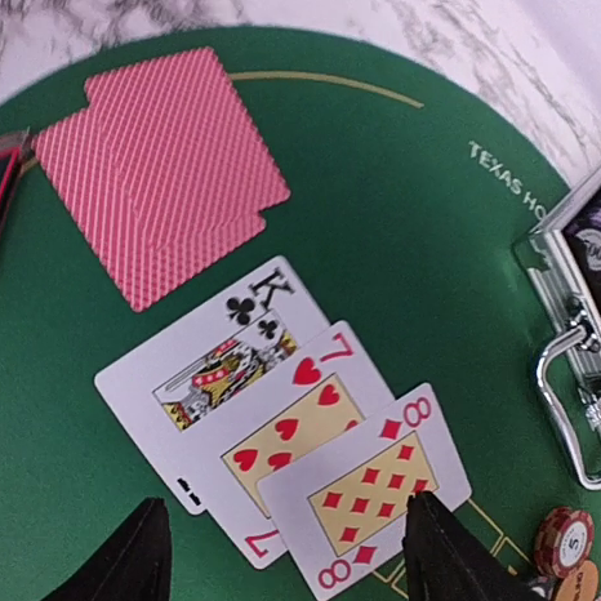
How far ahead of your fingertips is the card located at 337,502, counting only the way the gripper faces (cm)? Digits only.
5.1
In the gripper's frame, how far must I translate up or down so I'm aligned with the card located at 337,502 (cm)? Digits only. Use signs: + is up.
-5.9
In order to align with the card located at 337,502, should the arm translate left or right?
right
